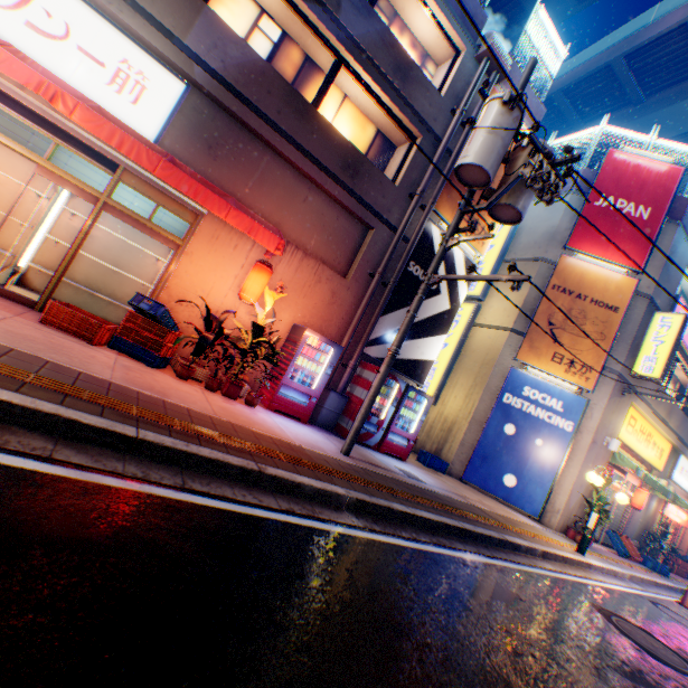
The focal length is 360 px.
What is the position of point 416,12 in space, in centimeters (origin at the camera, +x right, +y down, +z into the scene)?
(203, -923, 990)

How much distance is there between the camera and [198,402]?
19.3 ft

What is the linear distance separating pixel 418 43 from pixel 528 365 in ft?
35.9

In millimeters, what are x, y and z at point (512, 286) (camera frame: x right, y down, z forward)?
(2817, -951, 5920)

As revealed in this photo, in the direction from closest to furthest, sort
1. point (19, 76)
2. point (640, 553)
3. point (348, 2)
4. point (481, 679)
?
point (481, 679), point (19, 76), point (348, 2), point (640, 553)

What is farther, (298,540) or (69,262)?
(69,262)

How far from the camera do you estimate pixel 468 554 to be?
5636 millimetres

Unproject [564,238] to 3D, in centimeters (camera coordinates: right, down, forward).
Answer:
(834, -398, 1340)

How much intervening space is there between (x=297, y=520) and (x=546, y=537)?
28.9 feet

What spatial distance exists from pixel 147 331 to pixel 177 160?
340 centimetres

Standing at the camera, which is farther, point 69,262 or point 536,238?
point 536,238

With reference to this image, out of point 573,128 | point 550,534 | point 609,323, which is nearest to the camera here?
point 550,534

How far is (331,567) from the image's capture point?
331 centimetres

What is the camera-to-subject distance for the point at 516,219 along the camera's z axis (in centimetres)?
779

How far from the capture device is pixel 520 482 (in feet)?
39.3

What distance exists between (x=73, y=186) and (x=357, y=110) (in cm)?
729

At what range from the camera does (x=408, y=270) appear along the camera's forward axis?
10238 mm

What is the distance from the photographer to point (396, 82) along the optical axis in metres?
9.32

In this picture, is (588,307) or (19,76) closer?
(19,76)

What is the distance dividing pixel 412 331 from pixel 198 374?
608 centimetres

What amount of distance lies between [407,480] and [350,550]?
4.46 metres

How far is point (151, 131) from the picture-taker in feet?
23.4

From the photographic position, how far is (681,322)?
12041 millimetres
